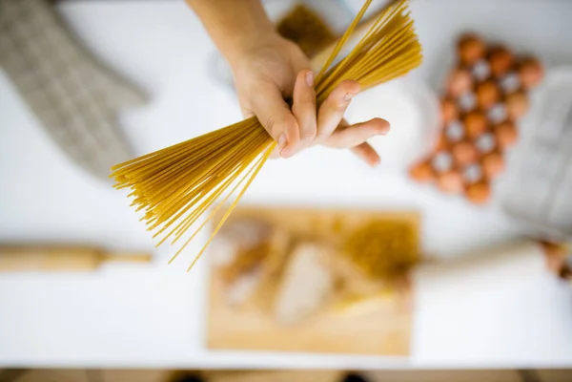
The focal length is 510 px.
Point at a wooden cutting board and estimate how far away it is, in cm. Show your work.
Position in the image: (327, 320)
Opposite edges: (209, 310), (403, 297)
Size in pixels = √((403 - 209)² + (310 - 297)²) = 194 px
Actual size ≈ 32.8 cm
Distance = focal length · actual size / size in pixels = 510 · 32.8 / 194 = 86.2 cm
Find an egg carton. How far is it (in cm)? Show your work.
Position in the image: (479, 117)
Opposite edges: (454, 194), (503, 47)
Size in pixels = √((503 - 454)² + (194 - 47)²) = 155 px
Actual size ≈ 24.5 cm
Distance = focal length · actual size / size in pixels = 510 · 24.5 / 155 = 80.6 cm
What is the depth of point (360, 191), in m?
0.846
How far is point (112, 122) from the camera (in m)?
0.832
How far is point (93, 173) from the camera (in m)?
0.833
